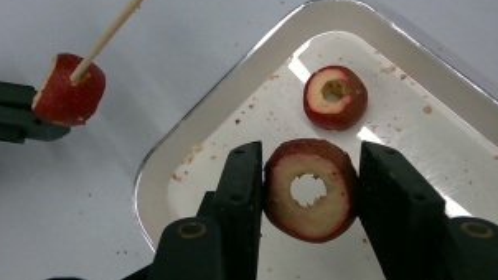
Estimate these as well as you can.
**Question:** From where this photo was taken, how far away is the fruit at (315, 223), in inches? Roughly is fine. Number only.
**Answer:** 3

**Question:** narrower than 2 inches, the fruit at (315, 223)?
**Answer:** Yes

